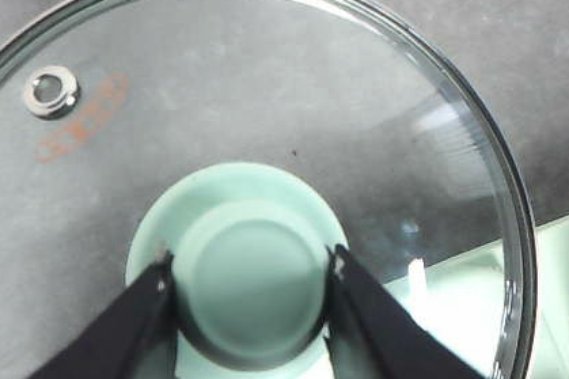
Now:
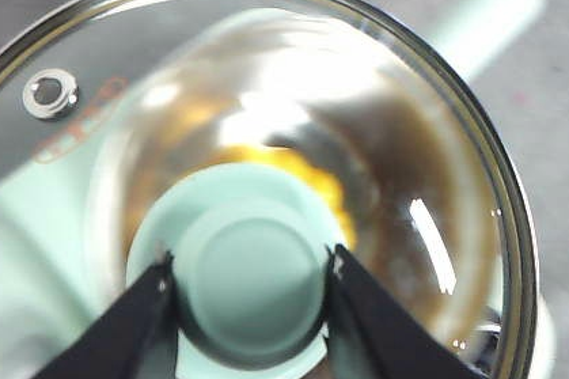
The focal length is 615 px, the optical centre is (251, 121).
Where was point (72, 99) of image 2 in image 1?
moved
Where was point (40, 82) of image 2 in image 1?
moved
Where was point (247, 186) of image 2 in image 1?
moved
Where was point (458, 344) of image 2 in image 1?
out of view
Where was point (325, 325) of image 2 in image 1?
on the gripper
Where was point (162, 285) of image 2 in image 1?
on the gripper
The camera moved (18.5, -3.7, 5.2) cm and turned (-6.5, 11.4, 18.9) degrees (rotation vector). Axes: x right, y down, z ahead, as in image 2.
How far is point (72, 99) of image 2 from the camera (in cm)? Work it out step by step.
In image 1: it moved, so can't triangulate
Depth ≈ 15.3 cm
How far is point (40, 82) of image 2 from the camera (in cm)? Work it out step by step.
In image 1: it moved, so can't triangulate
Depth ≈ 15.1 cm
